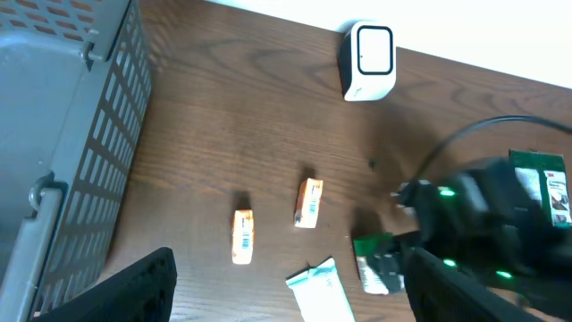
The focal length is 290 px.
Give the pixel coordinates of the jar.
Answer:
(371,274)

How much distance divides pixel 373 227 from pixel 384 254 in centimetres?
16.0

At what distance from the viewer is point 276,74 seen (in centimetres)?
54.0

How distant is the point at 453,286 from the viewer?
7.0 cm

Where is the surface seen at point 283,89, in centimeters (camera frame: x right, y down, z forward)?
(-0.8, -13.1, 53.6)

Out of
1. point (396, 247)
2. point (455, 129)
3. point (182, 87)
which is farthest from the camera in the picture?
point (455, 129)

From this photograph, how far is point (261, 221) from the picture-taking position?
0.476 m

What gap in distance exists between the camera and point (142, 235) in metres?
0.429

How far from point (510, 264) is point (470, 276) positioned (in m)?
0.049

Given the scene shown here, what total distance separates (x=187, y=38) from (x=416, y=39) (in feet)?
1.499

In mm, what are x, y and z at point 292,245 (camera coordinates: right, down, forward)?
(8, 139, 480)

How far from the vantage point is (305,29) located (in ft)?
1.889

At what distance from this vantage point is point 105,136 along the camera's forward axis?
0.279m

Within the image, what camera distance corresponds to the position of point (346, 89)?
21.32 inches

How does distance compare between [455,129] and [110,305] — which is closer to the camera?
[110,305]

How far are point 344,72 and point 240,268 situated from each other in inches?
15.38

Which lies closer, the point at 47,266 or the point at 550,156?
the point at 47,266

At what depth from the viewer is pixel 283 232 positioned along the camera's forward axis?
18.93 inches
